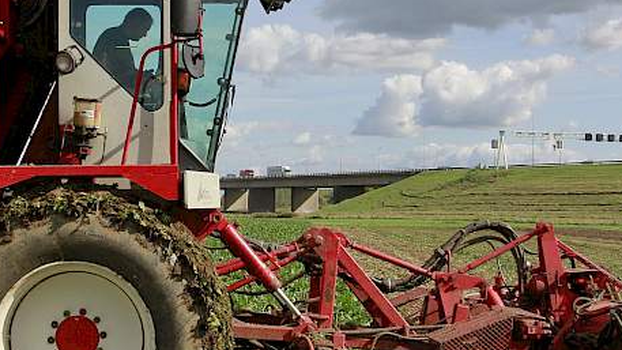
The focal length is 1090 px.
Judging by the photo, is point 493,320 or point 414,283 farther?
point 414,283

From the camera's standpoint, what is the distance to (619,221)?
52.4 meters

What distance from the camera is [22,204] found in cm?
616

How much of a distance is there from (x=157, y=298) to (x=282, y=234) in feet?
84.5

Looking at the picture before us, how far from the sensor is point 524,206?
6900 centimetres

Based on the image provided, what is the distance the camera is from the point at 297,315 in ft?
22.9

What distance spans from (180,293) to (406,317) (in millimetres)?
2487

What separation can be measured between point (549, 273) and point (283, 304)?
7.07 feet

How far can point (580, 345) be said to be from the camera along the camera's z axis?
290 inches

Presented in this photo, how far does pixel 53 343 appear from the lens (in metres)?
6.32

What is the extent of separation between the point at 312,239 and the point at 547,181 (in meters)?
75.5

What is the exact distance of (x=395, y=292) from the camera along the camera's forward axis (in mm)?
8672

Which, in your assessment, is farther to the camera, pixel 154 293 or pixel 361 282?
pixel 361 282

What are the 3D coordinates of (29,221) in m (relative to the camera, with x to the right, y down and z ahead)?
(-1.61, 0.27, 6.15)

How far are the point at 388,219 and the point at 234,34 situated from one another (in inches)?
1970

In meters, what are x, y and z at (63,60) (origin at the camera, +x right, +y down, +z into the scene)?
(-1.56, -0.72, 6.74)

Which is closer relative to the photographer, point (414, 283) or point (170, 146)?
point (170, 146)

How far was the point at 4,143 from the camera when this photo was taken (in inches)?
291

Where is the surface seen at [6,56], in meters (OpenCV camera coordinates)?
(-2.06, -0.80, 7.22)

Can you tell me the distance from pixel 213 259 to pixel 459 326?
1.69m

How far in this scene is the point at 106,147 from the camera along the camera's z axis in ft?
22.3
